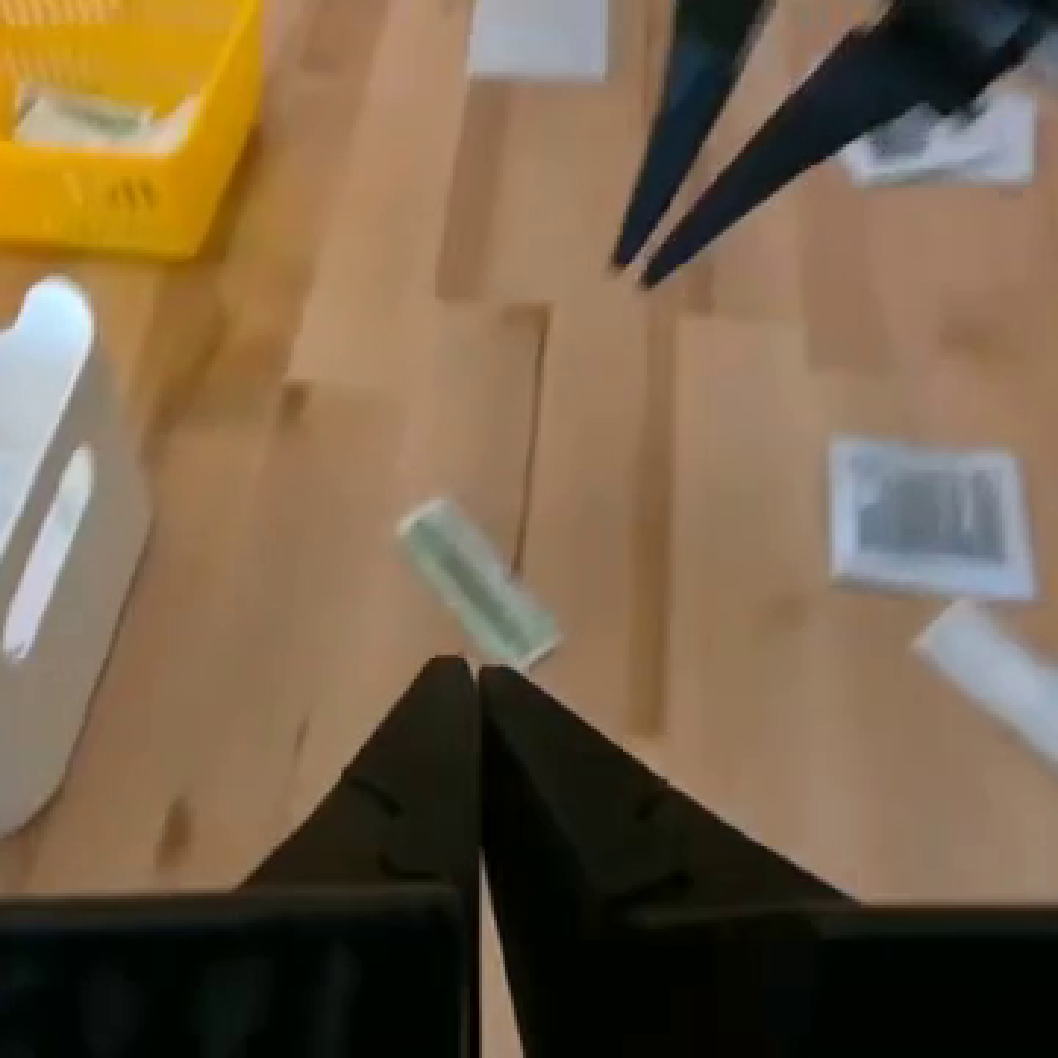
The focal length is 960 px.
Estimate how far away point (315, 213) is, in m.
0.371
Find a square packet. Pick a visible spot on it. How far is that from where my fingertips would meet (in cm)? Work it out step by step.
Where the fingertips would meet: pixel (484, 704), depth: about 11.0 cm
Square packet: pixel (933, 512), depth: about 28.6 cm
Ahead = object depth - fingertip depth = 28.6 - 11.0 = 17.6 cm
Right of the fingertips: about 15.2 cm
Down from the fingertips: about -2.7 cm
Distance = sqrt(ahead^2 + right^2 + down^2) = sqrt(17.6^2 + 15.2^2 + (-2.7)^2) = 23.4 cm
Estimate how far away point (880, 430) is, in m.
0.302
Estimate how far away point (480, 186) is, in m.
0.372
